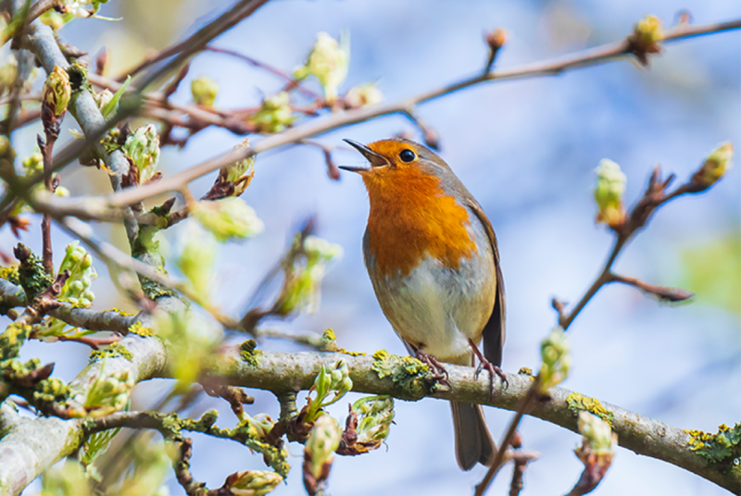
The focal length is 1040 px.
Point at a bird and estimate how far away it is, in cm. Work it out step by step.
Pixel: (434, 271)
Edges: (395, 138), (490, 463)
Size in pixels = sqrt((490 - 395)**2 + (463 - 138)**2) = 339 px
True size ~ 13.0 cm
Distance = focal length * true size / size in pixels = 1040 * 13.0 / 339 = 39.9 cm
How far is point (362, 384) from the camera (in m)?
0.279
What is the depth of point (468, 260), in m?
0.388
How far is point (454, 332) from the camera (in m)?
0.399
